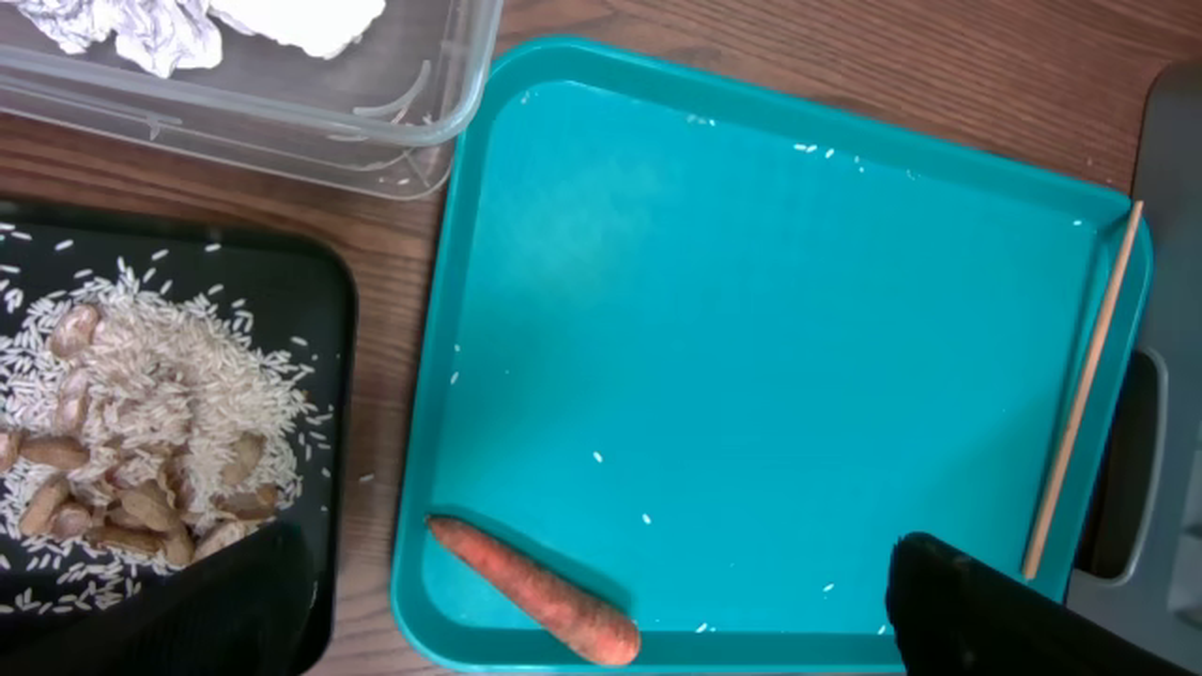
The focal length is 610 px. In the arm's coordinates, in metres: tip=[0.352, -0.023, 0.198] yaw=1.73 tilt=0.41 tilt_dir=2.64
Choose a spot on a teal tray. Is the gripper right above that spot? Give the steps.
Teal tray: pixel (765, 299)
Where the gripper would land: (492, 353)
Error right in the image ~ 0.143 m
Error up in the image ~ 0.024 m
Image right, in the arm's axes = (cos(yaw), sin(yaw)) = (cos(1.73), sin(1.73)) = (-0.159, 0.987)
Image up, in the arm's axes = (-sin(yaw), cos(yaw)) = (-0.987, -0.159)
Move = error right * image right + error up * image up = 0.143 * (-0.159, 0.987) + 0.024 * (-0.987, -0.159) = (-0.046, 0.137) m
Target = tip + move = (0.352, -0.023) + (-0.046, 0.137) = (0.306, 0.114) m
Distance to move = sqrt((-0.046)**2 + 0.137**2) = 0.145 m
Lined up (within 0.02 m)? 0.145 >= 0.02, so no
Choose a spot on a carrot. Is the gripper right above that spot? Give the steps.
Carrot: pixel (583, 620)
Where the gripper would land: (492, 353)
Error right in the image ~ 0.040 m
Error up in the image ~ -0.131 m
Image right, in the arm's axes = (cos(yaw), sin(yaw)) = (cos(1.73), sin(1.73)) = (-0.159, 0.987)
Image up, in the arm's axes = (-sin(yaw), cos(yaw)) = (-0.987, -0.159)
Move = error right * image right + error up * image up = 0.040 * (-0.159, 0.987) + (-0.131) * (-0.987, -0.159) = (0.123, 0.060) m
Target = tip + move = (0.352, -0.023) + (0.123, 0.060) = (0.475, 0.037) m
Distance to move = sqrt(0.123**2 + 0.060**2) = 0.137 m
Lined up (within 0.02 m)? 0.137 >= 0.02, so no
